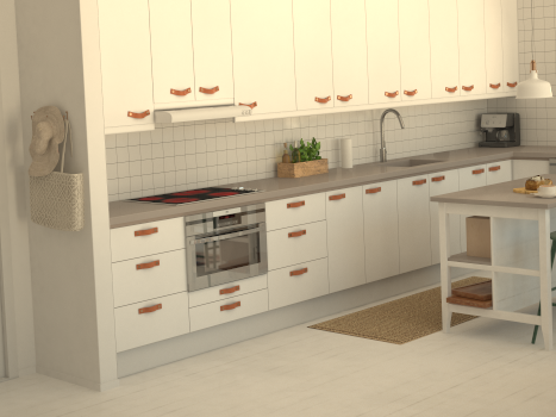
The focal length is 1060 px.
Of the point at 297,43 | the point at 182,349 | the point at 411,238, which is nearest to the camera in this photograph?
the point at 182,349

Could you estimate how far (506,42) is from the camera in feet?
30.1

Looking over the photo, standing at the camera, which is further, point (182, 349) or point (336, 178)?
point (336, 178)

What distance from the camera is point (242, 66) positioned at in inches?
268

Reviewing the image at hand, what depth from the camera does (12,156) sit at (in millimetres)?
5948

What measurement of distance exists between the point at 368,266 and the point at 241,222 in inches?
53.3

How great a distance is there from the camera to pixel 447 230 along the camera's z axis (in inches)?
263

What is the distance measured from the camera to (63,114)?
569cm

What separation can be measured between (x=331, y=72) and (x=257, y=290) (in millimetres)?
1739

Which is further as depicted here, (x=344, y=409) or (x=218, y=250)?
(x=218, y=250)

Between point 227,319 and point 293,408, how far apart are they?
1240 millimetres

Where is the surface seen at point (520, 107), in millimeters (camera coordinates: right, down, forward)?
(2128, -889, 9393)

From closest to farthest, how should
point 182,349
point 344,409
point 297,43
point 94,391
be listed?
point 344,409 → point 94,391 → point 182,349 → point 297,43

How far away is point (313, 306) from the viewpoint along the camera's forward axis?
7.20m

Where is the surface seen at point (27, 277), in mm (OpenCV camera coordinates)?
(-1451, 398, 6083)

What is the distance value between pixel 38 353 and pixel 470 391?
2.45m

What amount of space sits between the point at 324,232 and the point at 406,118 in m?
1.95

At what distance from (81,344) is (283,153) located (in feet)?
7.66

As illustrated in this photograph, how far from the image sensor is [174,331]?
6.20 meters

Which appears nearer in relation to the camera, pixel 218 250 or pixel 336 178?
pixel 218 250

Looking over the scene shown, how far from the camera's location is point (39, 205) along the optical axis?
5.82 metres

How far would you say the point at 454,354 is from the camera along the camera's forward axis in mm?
6280

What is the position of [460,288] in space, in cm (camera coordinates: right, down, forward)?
(114, 50, 680)
